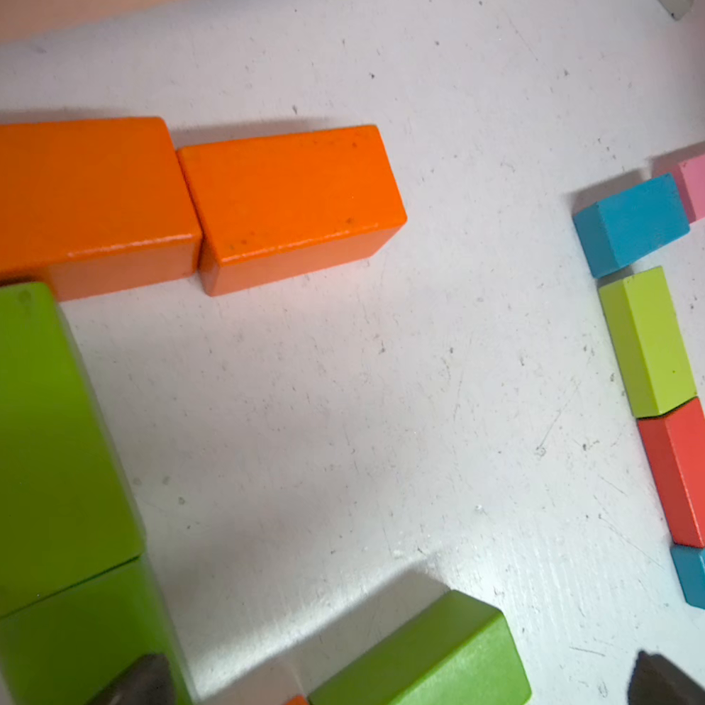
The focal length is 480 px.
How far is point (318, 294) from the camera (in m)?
0.156
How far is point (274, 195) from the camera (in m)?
0.124
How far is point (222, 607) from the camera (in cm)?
13.7
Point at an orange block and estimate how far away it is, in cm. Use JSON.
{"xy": [59, 203], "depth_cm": 10.3}
